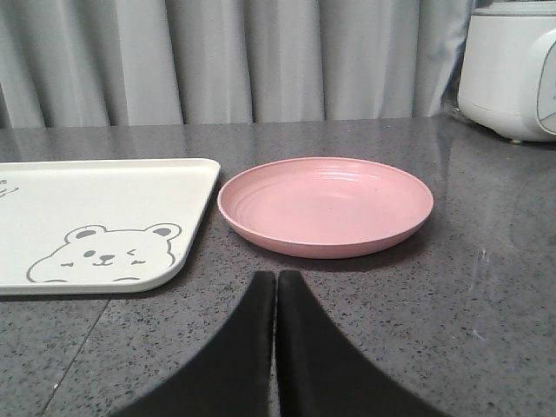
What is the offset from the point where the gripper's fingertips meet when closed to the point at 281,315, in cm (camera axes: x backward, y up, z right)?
(2.4, 0.3, 0.1)

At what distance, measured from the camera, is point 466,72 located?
2.187 feet

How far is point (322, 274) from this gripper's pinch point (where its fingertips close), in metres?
0.22

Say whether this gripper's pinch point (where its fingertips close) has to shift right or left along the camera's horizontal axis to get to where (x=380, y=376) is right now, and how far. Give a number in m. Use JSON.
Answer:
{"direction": "right", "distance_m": 0.017}

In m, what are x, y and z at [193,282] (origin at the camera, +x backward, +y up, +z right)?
(-0.330, -0.066, -0.064)

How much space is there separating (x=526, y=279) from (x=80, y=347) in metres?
0.31

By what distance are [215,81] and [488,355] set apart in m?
0.64

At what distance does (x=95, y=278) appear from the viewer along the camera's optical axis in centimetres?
33.4

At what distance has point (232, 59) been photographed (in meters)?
0.74

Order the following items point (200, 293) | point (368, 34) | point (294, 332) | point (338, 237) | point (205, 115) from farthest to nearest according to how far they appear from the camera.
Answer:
1. point (205, 115)
2. point (368, 34)
3. point (338, 237)
4. point (200, 293)
5. point (294, 332)

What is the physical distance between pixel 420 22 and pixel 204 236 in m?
0.56

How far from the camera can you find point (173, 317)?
0.968ft

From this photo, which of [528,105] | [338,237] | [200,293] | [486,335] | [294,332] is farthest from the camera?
[528,105]

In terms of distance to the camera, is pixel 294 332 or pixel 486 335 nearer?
pixel 294 332

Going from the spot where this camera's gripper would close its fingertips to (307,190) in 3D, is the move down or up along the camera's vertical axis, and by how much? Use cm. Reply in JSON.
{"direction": "up", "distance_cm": 3.6}

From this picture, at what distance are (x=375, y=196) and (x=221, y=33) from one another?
0.44m

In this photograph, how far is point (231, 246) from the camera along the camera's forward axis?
1.239 ft

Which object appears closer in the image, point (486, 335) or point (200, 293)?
point (486, 335)

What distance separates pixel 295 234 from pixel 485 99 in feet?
1.33

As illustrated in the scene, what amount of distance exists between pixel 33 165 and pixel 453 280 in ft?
1.69

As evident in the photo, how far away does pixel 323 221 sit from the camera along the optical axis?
1.324ft

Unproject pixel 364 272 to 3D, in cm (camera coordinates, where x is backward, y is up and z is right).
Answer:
(-33.5, -5.9, 6.7)

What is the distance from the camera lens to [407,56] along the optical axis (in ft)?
2.41

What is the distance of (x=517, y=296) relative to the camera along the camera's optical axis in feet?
1.00

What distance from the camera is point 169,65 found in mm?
740

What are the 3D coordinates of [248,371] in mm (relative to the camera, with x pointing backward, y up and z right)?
(-71, -28, -5)
